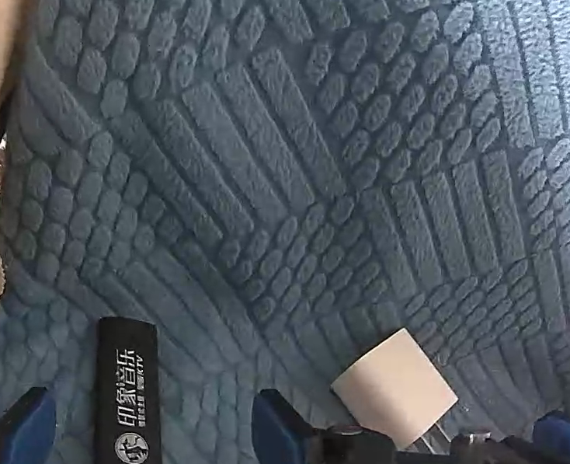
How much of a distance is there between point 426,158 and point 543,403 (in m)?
0.186

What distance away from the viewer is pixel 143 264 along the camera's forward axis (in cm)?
21.0

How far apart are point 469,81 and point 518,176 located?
1.92 inches

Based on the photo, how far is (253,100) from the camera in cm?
17.6

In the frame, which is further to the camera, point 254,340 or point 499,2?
point 254,340

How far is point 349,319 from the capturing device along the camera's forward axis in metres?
0.252

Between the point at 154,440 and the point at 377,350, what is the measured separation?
10.3 centimetres

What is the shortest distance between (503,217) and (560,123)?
0.046 meters

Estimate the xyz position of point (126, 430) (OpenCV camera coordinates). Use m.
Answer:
(-0.053, 0.069, 0.188)

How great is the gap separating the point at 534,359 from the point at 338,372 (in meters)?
0.113

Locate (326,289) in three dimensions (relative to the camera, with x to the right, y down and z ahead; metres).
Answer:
(0.017, 0.023, 0.238)

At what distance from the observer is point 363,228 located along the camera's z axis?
21.8 cm

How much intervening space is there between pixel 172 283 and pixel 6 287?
6.3 cm

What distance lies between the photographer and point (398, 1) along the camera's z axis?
0.523 feet

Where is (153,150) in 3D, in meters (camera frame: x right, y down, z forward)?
(-0.041, -0.026, 0.178)

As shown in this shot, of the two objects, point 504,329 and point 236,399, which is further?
point 504,329

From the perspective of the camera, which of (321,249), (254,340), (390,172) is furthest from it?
(254,340)

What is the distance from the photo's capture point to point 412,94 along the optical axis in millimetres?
181

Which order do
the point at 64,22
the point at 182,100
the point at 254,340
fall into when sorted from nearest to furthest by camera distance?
1. the point at 64,22
2. the point at 182,100
3. the point at 254,340

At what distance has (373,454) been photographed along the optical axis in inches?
3.82

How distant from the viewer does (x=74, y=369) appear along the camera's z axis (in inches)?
7.78

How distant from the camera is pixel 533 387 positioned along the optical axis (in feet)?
0.963
